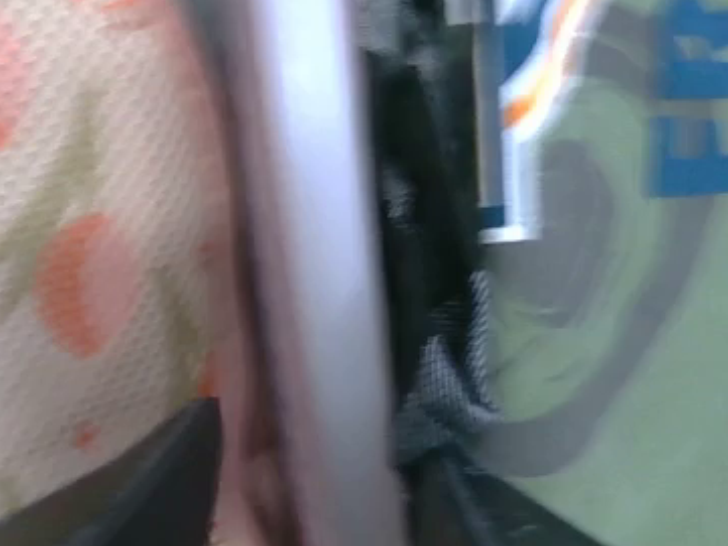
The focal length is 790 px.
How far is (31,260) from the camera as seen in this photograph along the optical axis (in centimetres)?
15.8

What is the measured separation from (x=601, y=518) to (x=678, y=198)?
64 mm

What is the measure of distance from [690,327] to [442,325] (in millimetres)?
70

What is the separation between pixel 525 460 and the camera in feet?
0.451

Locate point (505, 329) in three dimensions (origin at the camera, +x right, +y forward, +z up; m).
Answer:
(0.024, 0.134, -0.010)

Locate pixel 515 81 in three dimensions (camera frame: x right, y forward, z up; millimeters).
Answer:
(24, 131, 31)

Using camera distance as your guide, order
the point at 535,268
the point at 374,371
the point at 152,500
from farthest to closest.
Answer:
the point at 535,268, the point at 374,371, the point at 152,500

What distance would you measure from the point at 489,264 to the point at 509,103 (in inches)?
1.03

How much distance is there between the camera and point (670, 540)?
0.166 metres

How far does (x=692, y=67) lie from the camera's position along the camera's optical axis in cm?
15.6

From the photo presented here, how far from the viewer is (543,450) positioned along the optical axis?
0.141 metres

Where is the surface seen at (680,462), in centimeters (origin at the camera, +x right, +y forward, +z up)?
(6.6, 16.5, -4.0)

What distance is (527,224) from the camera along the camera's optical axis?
0.134 m

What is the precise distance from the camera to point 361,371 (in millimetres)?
114

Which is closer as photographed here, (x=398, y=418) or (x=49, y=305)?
(x=398, y=418)

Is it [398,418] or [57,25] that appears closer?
[398,418]

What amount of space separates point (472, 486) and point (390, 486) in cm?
2.0

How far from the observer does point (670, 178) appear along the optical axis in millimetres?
155

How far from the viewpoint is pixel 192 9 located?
8.39 inches

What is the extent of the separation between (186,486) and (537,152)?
79 mm

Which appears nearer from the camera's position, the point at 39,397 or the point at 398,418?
the point at 398,418

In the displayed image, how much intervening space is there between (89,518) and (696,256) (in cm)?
12.7

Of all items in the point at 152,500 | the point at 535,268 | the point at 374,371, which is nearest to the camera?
the point at 152,500
